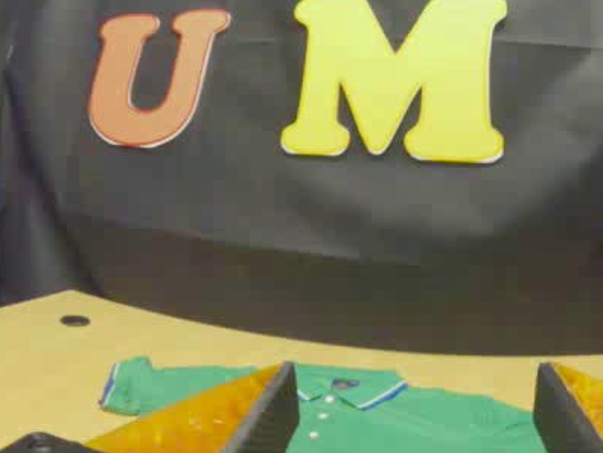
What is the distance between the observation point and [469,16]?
2.210 ft

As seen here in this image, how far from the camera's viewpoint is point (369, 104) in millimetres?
732

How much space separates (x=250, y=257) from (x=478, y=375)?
1.362 ft

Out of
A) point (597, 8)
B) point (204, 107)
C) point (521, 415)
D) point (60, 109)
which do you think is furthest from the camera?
point (60, 109)

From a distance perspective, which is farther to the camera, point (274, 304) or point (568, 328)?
point (274, 304)

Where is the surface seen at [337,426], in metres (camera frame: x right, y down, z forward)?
(0.027, 0.262, 0.521)

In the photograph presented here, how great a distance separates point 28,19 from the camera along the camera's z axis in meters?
0.913

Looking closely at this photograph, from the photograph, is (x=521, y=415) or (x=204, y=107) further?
(x=204, y=107)

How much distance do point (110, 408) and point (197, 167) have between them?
1.578 feet

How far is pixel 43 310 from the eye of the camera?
80.5 cm

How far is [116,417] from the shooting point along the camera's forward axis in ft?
1.660

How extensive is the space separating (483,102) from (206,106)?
0.474 m

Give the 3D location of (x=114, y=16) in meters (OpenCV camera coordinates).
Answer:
(-0.436, -0.484, 0.917)

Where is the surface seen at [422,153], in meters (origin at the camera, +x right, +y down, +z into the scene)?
(0.180, -0.123, 0.704)

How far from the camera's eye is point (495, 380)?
0.638 meters

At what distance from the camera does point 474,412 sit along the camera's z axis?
1.775 ft

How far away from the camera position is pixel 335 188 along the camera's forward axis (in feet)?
2.465

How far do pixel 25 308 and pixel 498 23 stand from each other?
1002mm

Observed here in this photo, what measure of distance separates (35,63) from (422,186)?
2.924 ft

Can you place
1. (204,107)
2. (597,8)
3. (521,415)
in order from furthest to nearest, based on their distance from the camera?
(204,107)
(597,8)
(521,415)

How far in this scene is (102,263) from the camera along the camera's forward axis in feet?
3.017

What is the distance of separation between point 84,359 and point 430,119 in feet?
2.178
